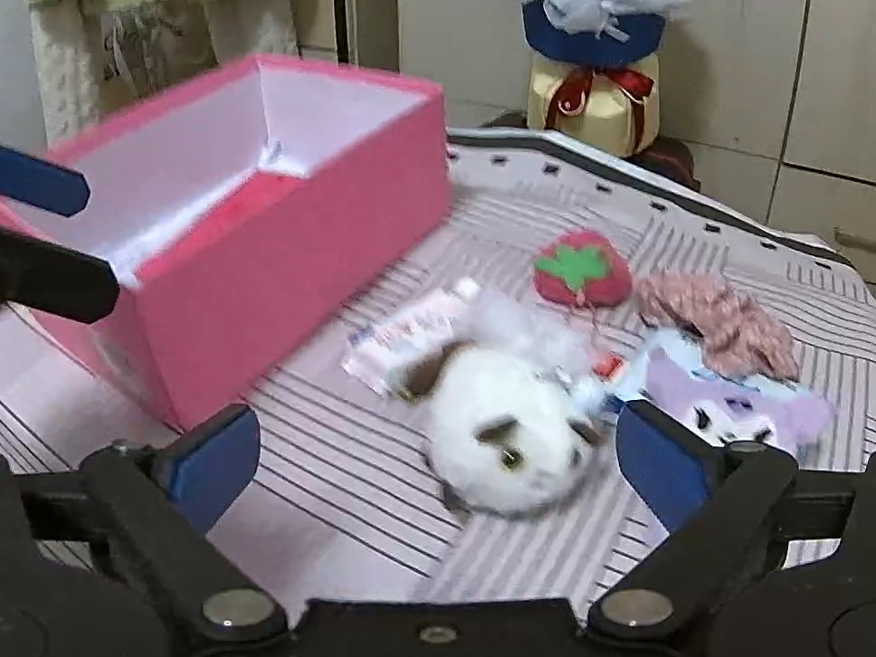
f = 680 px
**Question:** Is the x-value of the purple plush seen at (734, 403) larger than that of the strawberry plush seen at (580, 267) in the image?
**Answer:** yes

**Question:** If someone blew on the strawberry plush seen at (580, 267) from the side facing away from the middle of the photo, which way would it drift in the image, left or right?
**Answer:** left

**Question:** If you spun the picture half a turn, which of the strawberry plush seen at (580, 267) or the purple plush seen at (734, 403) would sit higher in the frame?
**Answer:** the purple plush

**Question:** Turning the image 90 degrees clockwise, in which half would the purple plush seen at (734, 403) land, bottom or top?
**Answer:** bottom

